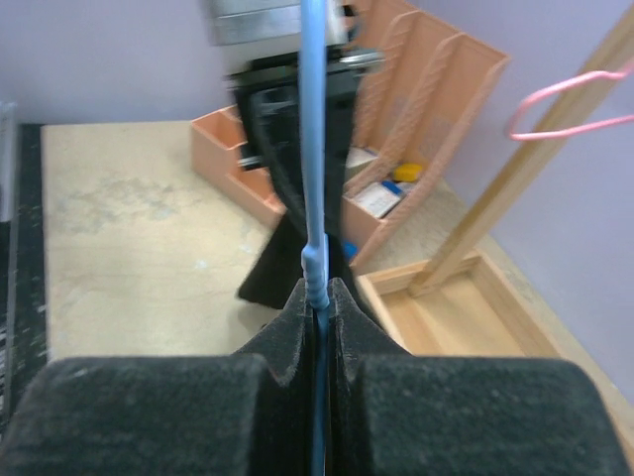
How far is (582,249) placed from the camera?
59.1 cm

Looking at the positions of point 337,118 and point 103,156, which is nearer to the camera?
point 337,118

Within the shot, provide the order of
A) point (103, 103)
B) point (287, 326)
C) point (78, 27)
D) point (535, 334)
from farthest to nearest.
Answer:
1. point (103, 103)
2. point (78, 27)
3. point (535, 334)
4. point (287, 326)

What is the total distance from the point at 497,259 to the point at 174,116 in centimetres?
66.3

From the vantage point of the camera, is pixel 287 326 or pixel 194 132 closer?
pixel 287 326

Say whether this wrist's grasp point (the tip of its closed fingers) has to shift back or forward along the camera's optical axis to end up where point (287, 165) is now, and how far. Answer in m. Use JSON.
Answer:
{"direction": "forward", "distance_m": 0.062}

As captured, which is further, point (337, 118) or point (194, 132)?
point (194, 132)

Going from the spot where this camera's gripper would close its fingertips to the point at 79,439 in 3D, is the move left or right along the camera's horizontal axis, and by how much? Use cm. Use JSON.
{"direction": "left", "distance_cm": 1.8}

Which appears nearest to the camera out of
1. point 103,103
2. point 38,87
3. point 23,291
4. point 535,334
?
point 23,291

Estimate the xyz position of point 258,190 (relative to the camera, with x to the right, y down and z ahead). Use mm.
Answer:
(-103, -82, 612)

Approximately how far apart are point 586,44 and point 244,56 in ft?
1.94

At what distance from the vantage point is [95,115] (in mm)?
689

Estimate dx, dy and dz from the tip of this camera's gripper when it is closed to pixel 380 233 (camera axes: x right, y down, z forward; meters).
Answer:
(0.084, -0.030, 0.415)

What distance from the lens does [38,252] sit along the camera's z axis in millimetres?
492

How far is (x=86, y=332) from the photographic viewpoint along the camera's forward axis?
44.0 centimetres

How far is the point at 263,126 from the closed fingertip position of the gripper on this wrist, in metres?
0.09

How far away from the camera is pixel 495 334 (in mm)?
573

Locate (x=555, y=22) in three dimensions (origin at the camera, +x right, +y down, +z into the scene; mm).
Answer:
(349, -332, 578)

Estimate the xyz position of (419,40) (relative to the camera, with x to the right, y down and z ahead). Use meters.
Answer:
(0.155, -0.327, 0.622)

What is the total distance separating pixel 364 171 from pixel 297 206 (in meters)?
0.41

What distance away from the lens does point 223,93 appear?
0.75 metres

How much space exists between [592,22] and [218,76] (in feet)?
1.98

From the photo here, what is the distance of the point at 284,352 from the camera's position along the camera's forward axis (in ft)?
0.26

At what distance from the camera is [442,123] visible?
670 mm

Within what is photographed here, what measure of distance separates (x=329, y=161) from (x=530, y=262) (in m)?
0.58

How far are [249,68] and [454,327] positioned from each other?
1.601ft

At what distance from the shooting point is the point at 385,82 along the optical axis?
2.210 feet
